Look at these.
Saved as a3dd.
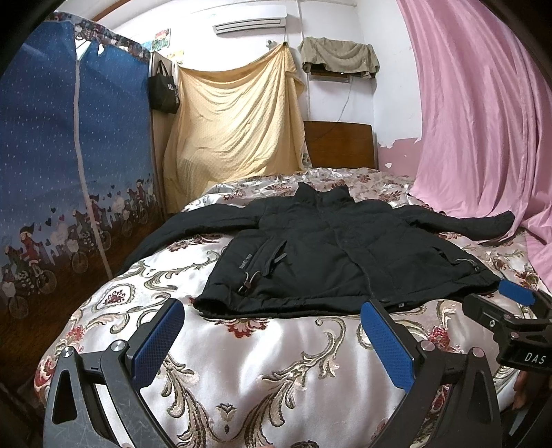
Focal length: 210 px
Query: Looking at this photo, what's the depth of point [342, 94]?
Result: 170.5 cm
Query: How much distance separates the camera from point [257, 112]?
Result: 155.3 cm
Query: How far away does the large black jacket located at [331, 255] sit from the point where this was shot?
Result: 39.2 cm
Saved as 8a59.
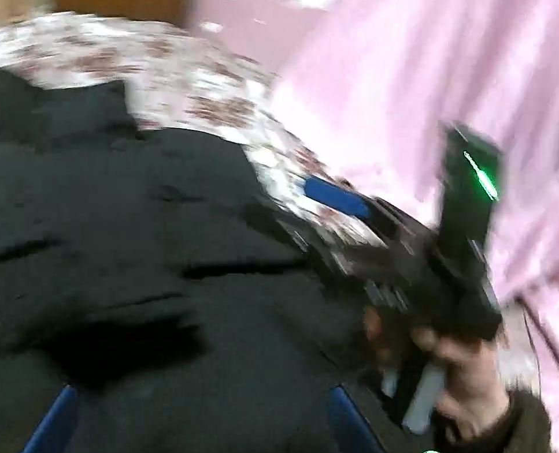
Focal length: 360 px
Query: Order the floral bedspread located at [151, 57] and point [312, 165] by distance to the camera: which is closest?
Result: Point [312, 165]
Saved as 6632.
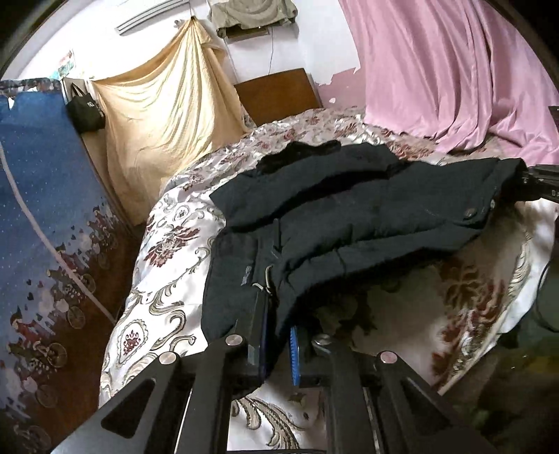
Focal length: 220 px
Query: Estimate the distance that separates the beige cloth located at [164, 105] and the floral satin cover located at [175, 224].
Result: 135.5 cm
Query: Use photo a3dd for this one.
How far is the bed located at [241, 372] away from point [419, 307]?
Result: 21.4 cm
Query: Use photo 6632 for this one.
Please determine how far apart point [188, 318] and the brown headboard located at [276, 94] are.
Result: 203.0 cm
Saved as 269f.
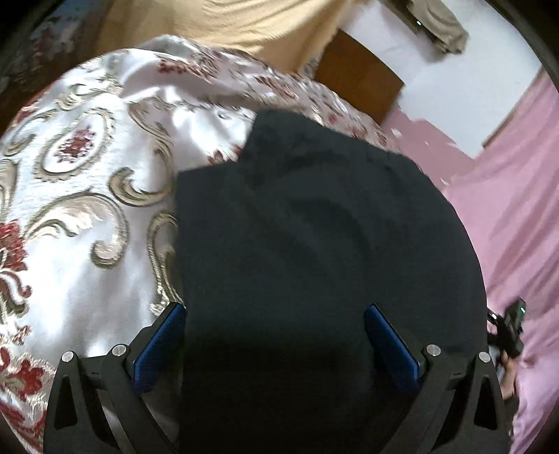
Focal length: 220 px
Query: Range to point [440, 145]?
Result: 94.3 cm
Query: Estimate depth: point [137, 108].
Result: 14.1 cm
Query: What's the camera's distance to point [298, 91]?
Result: 73.1 cm
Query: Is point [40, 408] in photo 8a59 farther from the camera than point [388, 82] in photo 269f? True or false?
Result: False
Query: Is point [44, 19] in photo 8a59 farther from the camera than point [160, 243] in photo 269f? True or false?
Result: True
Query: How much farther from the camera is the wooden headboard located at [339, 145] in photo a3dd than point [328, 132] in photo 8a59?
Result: 96.7 cm
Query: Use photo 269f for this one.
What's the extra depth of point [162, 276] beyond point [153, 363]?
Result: 3.7 cm
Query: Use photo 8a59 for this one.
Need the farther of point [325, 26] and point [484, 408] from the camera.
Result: Point [325, 26]
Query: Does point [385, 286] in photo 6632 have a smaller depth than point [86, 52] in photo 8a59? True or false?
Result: True
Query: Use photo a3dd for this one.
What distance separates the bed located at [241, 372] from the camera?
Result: 14.6 cm
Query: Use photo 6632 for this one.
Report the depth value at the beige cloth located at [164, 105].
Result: 125.5 cm
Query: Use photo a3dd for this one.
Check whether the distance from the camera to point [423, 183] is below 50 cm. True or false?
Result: False
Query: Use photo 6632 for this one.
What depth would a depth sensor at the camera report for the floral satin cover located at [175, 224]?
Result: 56.9 cm
